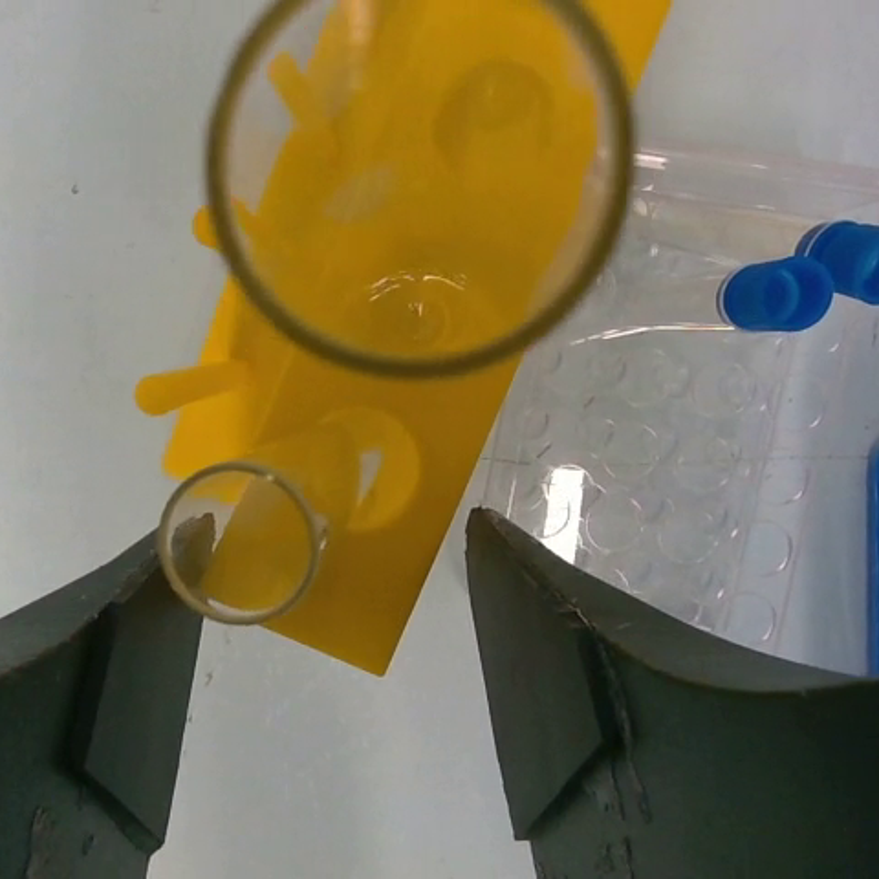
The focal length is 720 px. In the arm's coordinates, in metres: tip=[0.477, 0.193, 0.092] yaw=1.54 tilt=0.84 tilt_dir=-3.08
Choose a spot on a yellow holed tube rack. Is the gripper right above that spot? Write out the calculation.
Yellow holed tube rack: at (356, 623)
Where the gripper would land: (335, 525)
Gap right in the picture ≈ 0.005 m
Gap up in the picture ≈ -0.015 m
Picture right, in the arm's axes = (cos(yaw), sin(yaw)) = (cos(1.54), sin(1.54)) = (0.031, 1.000)
Picture up, in the arm's axes = (-sin(yaw), cos(yaw)) = (-1.000, 0.031)
Move = gap right * picture right + gap up * picture up = 0.005 * (0.031, 1.000) + (-0.015) * (-1.000, 0.031) = (0.015, 0.005) m
Target = tip + move = (0.477, 0.193) + (0.015, 0.005) = (0.492, 0.198) m
Distance to move = sqrt(0.015^2 + 0.005^2) = 0.016 m
Lined up (within 0.02 m)? 0.016 < 0.02, so yes
